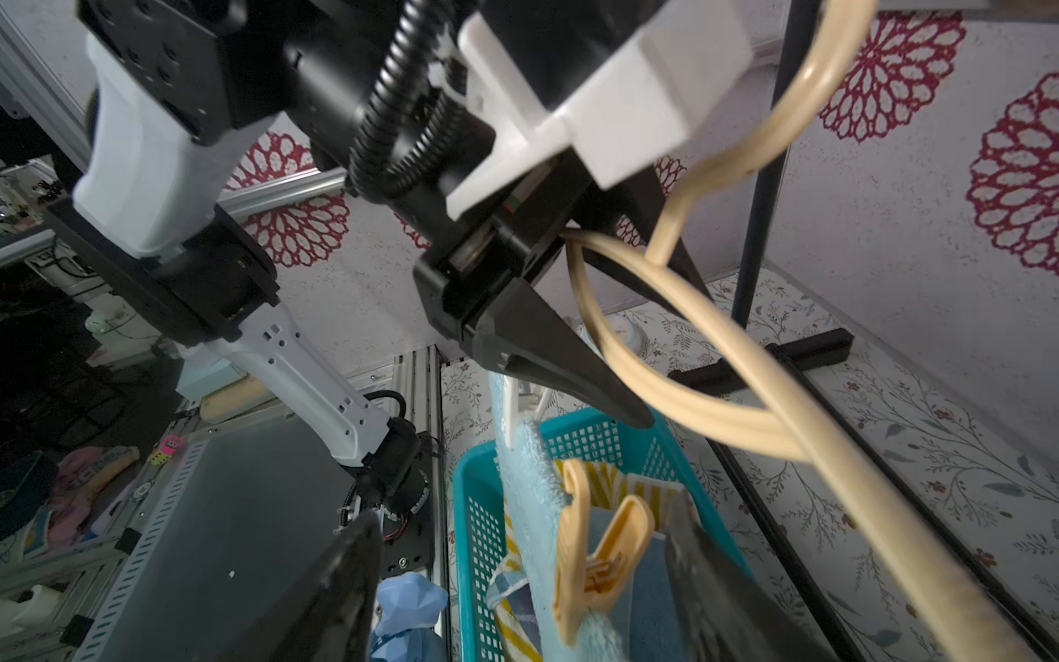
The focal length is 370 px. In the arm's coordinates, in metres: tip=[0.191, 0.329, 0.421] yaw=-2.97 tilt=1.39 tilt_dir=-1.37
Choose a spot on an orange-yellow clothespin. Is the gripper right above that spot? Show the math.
Orange-yellow clothespin: pixel (619, 550)
Where the gripper would land: (556, 611)
Offset right in the image: about 0.024 m
Offset up in the image: about 0.012 m
Image right, in the arm's axes = (cos(yaw), sin(yaw)) = (cos(-2.97), sin(-2.97)) = (-0.985, -0.171)
Image up, in the arm's axes = (-sin(yaw), cos(yaw)) = (0.171, -0.985)
Move = offset right * image right + offset up * image up = 0.024 * (-0.985, -0.171) + 0.012 * (0.171, -0.985) = (-0.022, -0.016) m
New position = tip + move = (0.191, 0.329) + (-0.022, -0.016) = (0.169, 0.313) m
Distance to move = sqrt((-0.022)^2 + (-0.016)^2) = 0.027 m
Lined up (within 0.02 m)? 0.027 >= 0.02, so no
